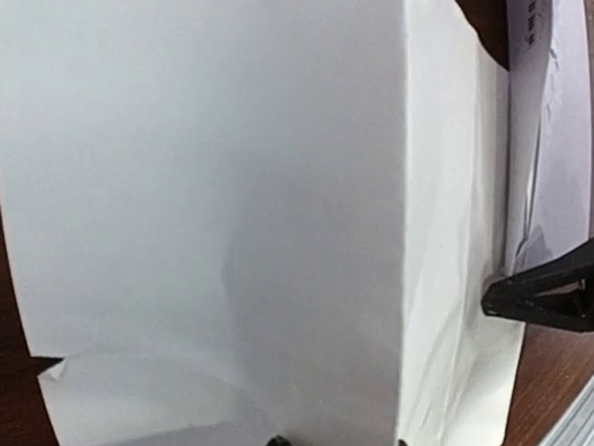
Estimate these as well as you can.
Tell me how far into the scene the spot at 164,56 sits, measured from the camera. (in m)
0.095

Tell me how far into the scene the spot at 492,288 sits, measured from the camera. (in m)
0.172

Tell me how far into the scene the spot at 207,73 sits, measured from the camera. (in m)
0.100

Tell me how far into the scene the spot at 81,142 sits, measured from the camera. (in m)
0.088

Tell me how far into the scene the spot at 42,389 sits, measured from the camera. (in m)
0.085

